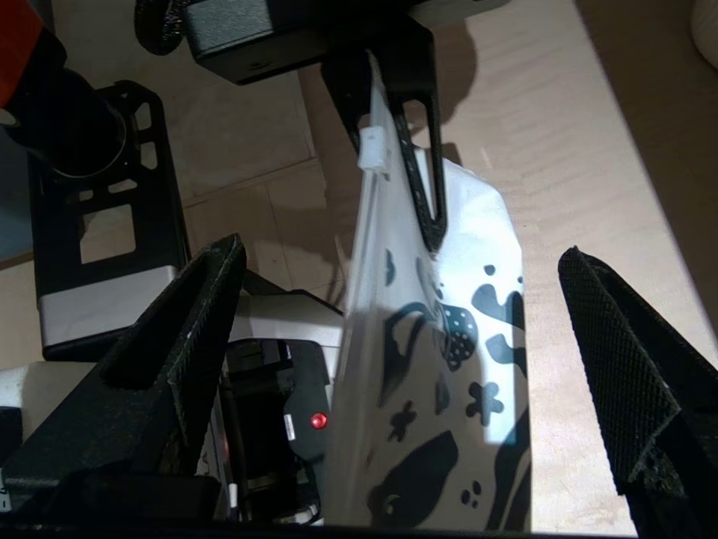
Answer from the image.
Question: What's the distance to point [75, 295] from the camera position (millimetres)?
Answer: 468

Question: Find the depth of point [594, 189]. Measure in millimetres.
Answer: 306

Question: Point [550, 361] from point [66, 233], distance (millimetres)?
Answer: 471

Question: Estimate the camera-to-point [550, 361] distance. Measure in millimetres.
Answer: 283

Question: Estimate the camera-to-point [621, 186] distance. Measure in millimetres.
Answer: 304

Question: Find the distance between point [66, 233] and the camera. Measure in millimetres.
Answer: 492

